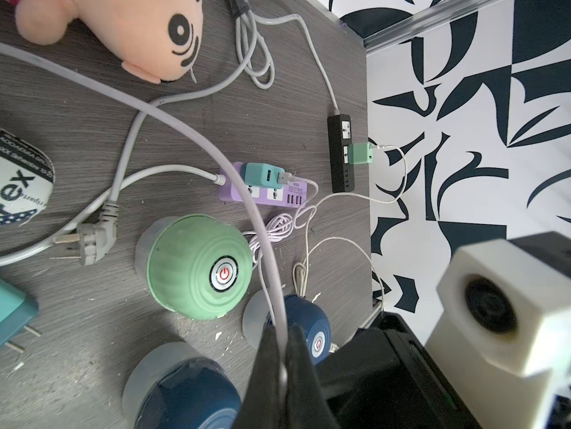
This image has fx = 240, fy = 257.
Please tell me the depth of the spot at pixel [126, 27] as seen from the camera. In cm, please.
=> 17.5 centimeters.
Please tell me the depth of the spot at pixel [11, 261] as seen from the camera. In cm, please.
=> 18.2 centimeters.
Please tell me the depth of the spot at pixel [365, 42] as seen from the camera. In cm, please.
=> 67.0 centimeters.
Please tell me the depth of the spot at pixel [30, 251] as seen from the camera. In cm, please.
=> 19.0 centimeters.
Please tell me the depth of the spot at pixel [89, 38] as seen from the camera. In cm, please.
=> 21.4 centimeters.
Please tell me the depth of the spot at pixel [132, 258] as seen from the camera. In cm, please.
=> 25.2 centimeters.
